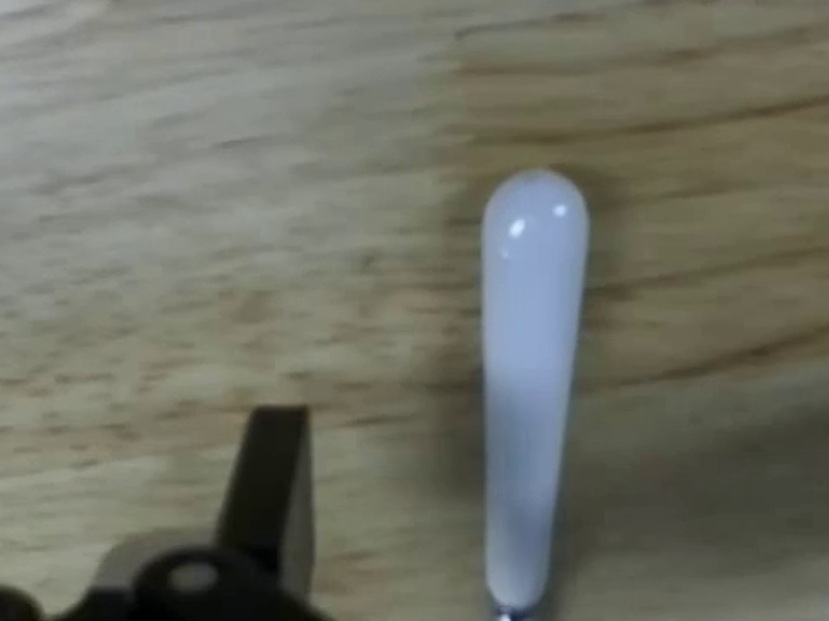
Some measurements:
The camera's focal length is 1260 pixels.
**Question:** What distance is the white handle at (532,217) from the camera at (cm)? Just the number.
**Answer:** 16.2

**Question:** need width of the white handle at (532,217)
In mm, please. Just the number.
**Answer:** 11

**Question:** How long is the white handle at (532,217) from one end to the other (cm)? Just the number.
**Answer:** 6.2

